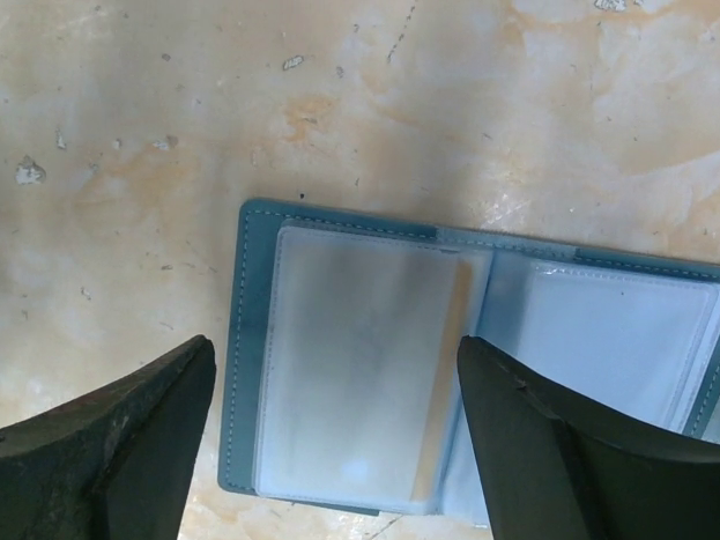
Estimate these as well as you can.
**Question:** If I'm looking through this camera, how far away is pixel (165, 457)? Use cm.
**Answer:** 10.6 cm.

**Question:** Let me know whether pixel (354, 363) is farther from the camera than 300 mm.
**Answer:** No.

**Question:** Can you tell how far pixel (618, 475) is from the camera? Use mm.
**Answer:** 65 mm.

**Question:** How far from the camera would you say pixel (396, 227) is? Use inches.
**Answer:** 5.8 in.

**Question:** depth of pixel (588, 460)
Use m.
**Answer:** 0.073 m.

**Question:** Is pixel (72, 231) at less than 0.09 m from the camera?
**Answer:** No.

